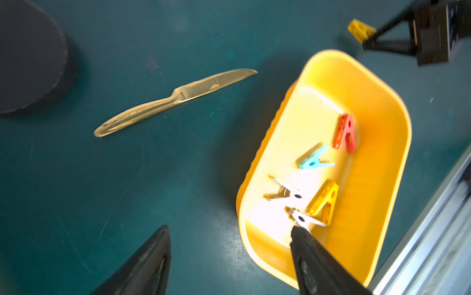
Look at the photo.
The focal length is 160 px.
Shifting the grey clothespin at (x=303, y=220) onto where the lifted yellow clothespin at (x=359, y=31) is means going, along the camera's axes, 108 millimetres to the right, 271 millimetres up and 38 millimetres forward.
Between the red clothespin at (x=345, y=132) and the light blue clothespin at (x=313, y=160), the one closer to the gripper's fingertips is the light blue clothespin.
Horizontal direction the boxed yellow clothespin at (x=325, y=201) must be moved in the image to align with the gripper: left.
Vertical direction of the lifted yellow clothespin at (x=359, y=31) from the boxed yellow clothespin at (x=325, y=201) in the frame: up
